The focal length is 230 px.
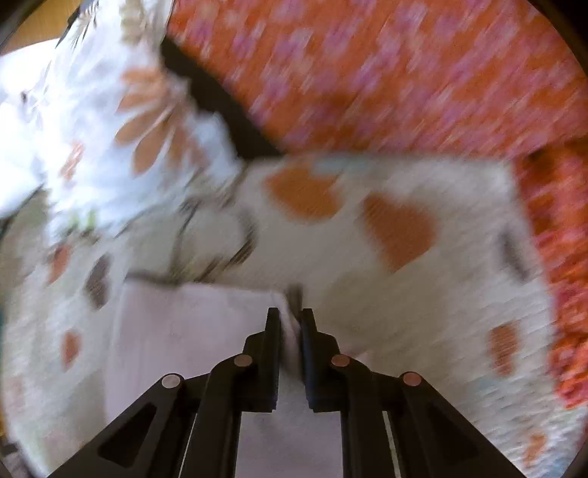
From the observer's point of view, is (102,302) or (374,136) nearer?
(102,302)

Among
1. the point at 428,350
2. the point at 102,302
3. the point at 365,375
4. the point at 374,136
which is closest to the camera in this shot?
the point at 365,375

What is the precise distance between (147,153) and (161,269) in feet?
0.46

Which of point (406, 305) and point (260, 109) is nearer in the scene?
point (406, 305)

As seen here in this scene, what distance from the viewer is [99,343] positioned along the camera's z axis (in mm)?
193

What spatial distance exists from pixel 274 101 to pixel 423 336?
12.47 inches

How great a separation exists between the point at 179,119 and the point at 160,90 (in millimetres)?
47

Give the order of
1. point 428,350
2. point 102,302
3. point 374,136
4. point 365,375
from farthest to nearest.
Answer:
point 374,136, point 102,302, point 428,350, point 365,375

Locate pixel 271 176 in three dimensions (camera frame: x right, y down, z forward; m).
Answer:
(-0.028, -0.080, 0.290)

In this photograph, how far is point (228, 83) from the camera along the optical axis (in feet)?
0.81

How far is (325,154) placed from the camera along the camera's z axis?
1.044 feet

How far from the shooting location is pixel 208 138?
0.879 feet

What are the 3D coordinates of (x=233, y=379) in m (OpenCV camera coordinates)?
(-0.019, 0.045, 0.063)

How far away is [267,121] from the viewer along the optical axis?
297mm

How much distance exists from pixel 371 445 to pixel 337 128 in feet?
1.09

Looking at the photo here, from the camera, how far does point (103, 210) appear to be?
0.26m

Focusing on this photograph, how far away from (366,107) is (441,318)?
262 mm

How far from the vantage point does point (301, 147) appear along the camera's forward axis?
0.33 m

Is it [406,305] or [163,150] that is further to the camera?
[163,150]

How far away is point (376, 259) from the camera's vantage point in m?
0.21

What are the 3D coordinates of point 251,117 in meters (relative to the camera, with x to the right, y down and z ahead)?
(-0.057, -0.169, 0.289)

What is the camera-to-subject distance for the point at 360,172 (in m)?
0.28

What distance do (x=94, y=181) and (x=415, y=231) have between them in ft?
1.33
